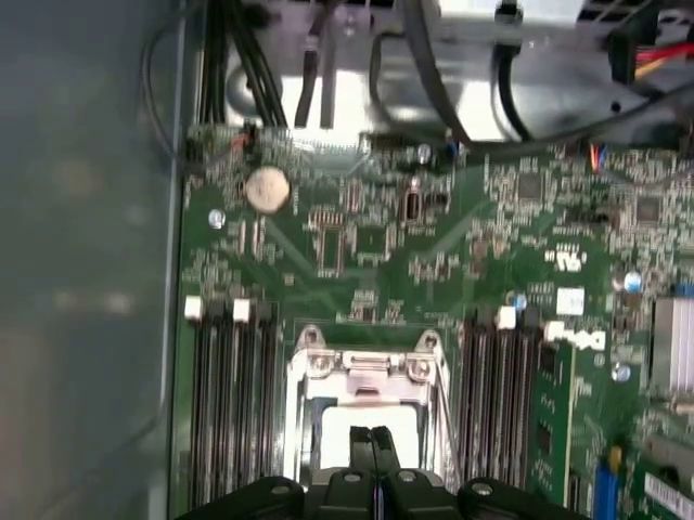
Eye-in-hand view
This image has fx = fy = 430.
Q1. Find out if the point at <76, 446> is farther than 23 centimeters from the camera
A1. No

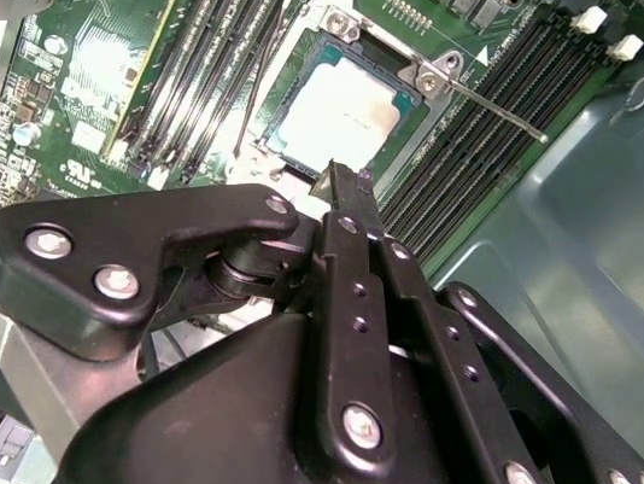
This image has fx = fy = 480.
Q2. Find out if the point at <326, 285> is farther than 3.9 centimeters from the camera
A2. Yes

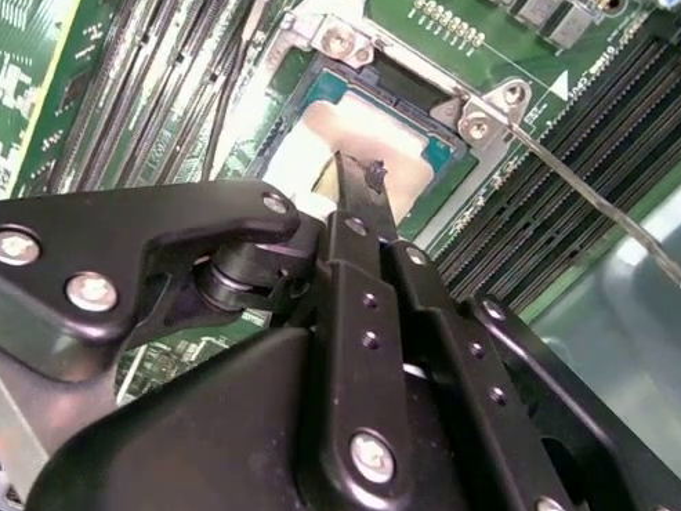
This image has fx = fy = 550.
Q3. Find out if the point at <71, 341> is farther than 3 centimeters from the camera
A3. Yes

